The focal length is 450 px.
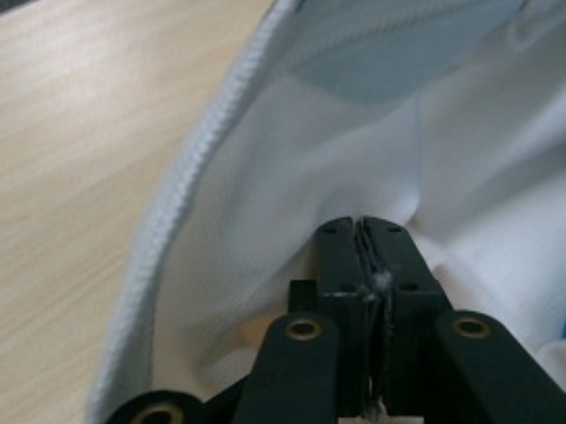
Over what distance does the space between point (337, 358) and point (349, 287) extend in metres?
0.019

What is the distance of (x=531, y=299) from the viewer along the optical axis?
119mm

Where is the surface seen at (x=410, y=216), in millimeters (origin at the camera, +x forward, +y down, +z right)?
(131, 1, 38)

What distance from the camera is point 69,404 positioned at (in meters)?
0.148

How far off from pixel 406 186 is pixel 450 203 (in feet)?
0.047

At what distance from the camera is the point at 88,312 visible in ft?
0.531

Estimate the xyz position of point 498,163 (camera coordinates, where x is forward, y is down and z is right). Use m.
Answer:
(0.122, -0.014, 0.060)

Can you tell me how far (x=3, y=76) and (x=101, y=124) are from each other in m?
0.056

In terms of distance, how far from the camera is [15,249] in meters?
0.175

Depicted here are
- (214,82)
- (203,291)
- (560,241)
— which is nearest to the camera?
(203,291)

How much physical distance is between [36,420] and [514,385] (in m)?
0.148

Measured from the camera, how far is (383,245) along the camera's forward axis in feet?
0.307

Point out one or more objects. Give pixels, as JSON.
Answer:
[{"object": "white cloth bag", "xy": [297, 182]}]

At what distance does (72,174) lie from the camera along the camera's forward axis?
0.188 m

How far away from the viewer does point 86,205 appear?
181 millimetres

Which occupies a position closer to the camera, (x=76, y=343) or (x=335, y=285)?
(x=335, y=285)

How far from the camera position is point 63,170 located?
0.190 meters

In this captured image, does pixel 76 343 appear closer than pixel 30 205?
Yes
